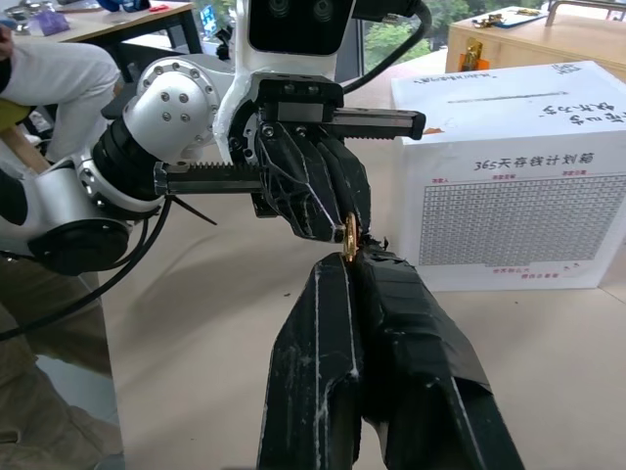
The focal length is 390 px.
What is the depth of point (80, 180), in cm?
27.8
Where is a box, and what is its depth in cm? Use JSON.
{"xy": [510, 201], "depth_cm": 27.3}
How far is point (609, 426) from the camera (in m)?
0.243
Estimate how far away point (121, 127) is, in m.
0.258
